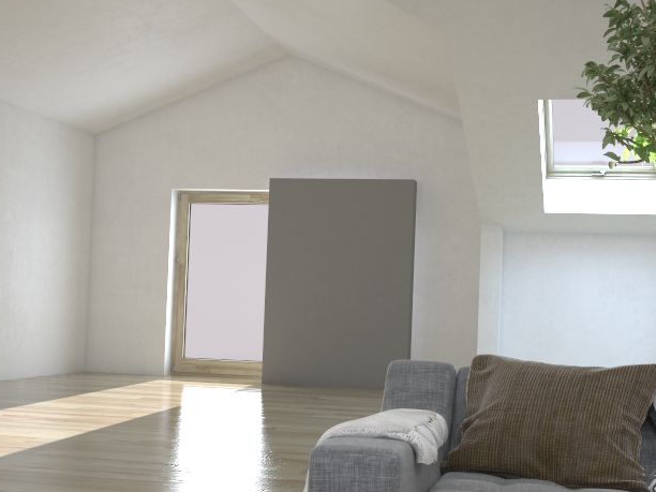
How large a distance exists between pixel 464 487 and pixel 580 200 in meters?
6.81

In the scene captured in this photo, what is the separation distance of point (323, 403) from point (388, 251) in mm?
2321

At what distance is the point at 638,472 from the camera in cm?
235

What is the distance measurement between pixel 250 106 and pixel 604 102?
8.19m

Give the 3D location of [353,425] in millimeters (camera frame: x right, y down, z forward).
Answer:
(59, 416, 2194)

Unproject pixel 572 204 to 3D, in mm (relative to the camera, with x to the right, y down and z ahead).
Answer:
(2281, -390, 8746)

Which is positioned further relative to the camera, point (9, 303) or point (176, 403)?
point (9, 303)

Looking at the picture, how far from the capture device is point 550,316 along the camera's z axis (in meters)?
9.10

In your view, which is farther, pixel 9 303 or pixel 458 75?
pixel 9 303

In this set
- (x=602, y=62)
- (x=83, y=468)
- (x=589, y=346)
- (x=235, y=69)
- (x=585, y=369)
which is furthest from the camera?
(x=235, y=69)

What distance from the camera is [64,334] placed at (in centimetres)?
1086

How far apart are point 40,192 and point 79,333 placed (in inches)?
70.1

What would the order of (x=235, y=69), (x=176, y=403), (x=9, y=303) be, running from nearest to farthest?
1. (x=176, y=403)
2. (x=9, y=303)
3. (x=235, y=69)

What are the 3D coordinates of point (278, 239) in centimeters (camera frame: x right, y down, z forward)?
(-54, -7, 1046)

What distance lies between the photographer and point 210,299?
11.2 meters

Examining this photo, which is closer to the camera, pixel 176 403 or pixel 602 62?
pixel 602 62

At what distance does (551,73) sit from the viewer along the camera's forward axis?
6.88 metres

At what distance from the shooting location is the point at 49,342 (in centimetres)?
1057

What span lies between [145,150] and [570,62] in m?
5.96

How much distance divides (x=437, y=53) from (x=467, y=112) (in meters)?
0.52

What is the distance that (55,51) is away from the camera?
9044 mm

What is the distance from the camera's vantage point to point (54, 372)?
1065cm

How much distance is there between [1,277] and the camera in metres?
9.72
